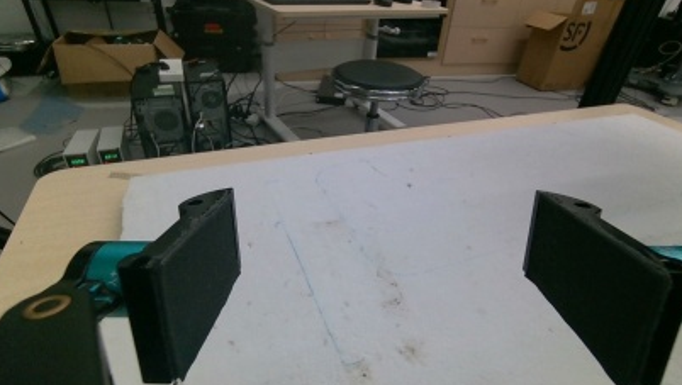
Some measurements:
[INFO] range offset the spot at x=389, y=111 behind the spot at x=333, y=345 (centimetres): 211
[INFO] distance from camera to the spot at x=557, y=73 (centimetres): 283
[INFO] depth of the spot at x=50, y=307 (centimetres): 6
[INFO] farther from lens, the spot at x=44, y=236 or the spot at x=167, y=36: spot at x=167, y=36
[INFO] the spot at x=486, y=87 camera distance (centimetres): 288
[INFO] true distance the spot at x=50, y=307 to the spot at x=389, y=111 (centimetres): 237
